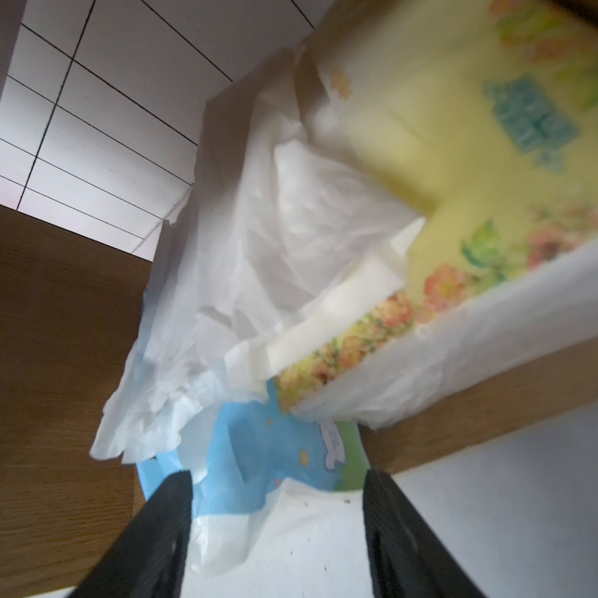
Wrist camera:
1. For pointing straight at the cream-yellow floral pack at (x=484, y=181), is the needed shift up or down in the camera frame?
Up
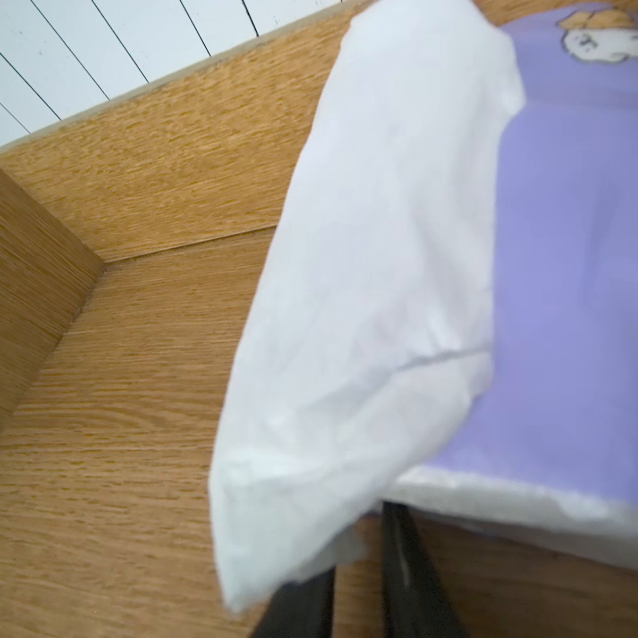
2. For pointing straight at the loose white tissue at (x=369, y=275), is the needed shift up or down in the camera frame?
Up
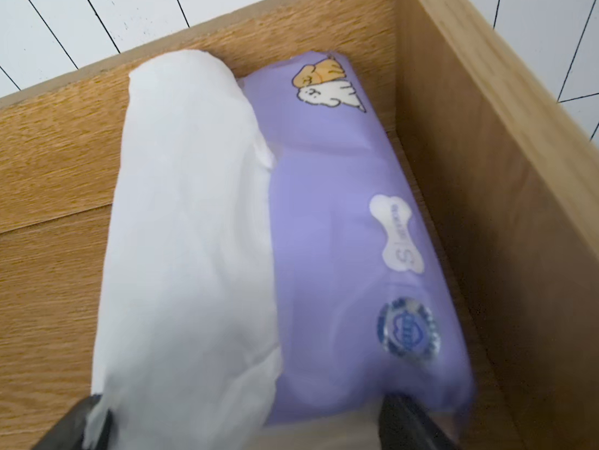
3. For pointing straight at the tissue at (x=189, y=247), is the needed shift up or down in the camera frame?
Up
